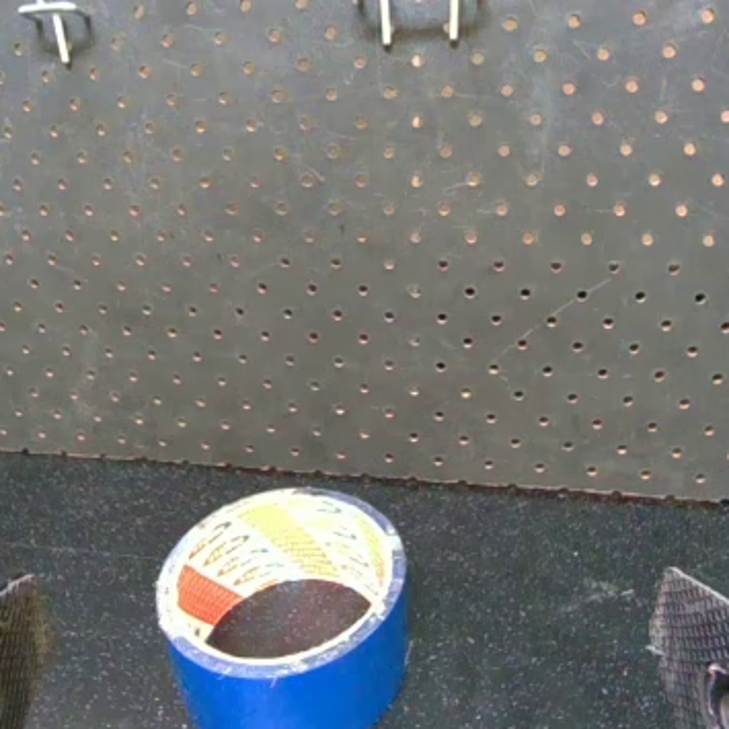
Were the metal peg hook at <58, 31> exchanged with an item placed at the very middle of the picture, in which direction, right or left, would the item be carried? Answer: left
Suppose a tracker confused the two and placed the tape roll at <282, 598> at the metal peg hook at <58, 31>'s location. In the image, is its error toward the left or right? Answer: left
